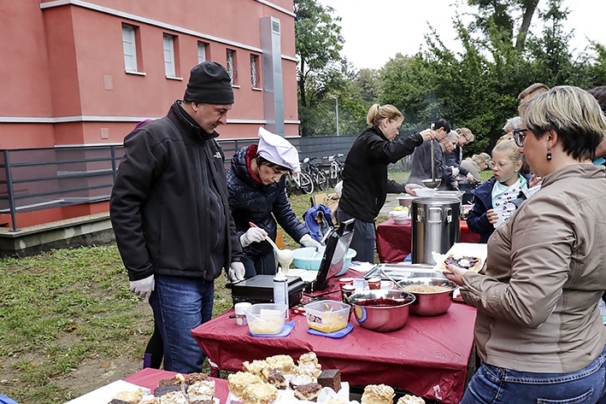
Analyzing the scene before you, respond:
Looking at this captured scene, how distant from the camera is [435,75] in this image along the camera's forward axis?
20714 millimetres

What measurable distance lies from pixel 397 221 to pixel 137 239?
3519mm

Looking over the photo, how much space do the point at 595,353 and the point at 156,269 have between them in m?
1.94

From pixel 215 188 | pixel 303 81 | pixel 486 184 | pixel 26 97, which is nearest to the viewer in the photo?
pixel 215 188

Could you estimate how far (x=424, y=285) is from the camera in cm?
263

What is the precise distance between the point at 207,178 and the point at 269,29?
50.6 ft

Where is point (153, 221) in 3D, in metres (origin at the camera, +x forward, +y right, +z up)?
(2.49, -0.78, -0.10)

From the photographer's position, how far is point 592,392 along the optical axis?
1.63 metres

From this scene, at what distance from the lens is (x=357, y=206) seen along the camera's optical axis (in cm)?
451

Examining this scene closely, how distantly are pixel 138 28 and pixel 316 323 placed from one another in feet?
37.4

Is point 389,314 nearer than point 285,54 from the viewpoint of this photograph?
Yes

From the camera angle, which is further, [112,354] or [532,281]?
[112,354]

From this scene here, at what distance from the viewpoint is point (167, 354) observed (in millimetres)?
2577

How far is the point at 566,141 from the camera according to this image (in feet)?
5.25

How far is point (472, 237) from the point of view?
200 inches

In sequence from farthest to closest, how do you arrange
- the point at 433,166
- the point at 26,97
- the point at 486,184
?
the point at 26,97 → the point at 433,166 → the point at 486,184

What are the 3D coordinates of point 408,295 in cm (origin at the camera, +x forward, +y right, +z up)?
(242, 52, -47)

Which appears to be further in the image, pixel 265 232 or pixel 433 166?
pixel 433 166

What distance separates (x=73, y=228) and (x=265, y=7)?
1176 centimetres

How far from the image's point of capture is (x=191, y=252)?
8.23ft

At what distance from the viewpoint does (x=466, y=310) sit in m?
2.54

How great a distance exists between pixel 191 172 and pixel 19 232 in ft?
20.5

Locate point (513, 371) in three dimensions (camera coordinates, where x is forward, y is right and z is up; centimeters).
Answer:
(160, 69, -56)
